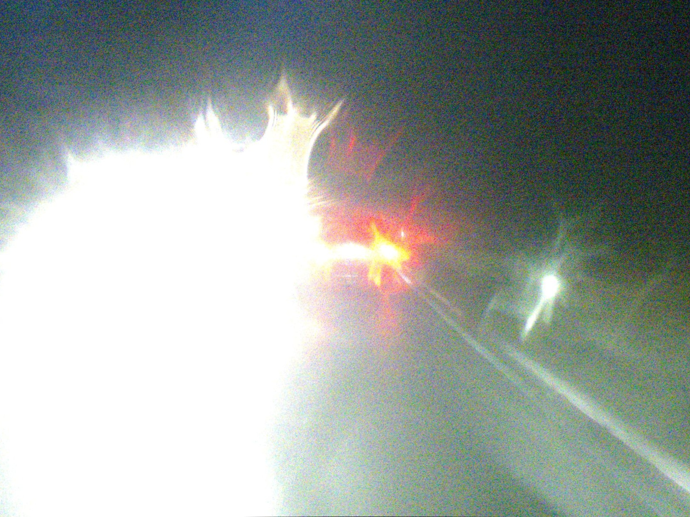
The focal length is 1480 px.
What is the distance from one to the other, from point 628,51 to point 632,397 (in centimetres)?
2536

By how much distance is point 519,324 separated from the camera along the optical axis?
19.2m

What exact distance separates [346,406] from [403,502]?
437cm

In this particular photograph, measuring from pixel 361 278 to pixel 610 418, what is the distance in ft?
65.4

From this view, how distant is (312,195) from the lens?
3090cm

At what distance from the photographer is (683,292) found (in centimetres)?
2356

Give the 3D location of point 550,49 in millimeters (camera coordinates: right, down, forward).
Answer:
(5540, -5611, 39802)

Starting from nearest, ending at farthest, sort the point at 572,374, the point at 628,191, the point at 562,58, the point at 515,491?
the point at 515,491 < the point at 572,374 < the point at 628,191 < the point at 562,58

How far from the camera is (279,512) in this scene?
25.8ft

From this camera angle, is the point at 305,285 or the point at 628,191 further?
the point at 628,191

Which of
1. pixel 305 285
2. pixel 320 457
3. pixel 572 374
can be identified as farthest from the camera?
pixel 305 285

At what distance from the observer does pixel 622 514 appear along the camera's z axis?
25.2 ft

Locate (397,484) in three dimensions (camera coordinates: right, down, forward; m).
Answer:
(0.30, 1.29, 8.51)

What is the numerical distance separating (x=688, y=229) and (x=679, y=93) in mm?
5920

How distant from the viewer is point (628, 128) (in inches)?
1396

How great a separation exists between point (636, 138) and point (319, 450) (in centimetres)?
2668

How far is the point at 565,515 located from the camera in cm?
774

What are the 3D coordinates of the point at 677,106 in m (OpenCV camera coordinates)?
(7.16, -3.25, 31.68)

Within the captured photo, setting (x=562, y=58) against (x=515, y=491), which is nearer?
(x=515, y=491)

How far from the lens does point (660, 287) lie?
81.7 ft

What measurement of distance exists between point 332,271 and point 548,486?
22.7 meters

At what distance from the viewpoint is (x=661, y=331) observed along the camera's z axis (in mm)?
19333

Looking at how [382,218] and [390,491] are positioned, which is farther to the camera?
[382,218]
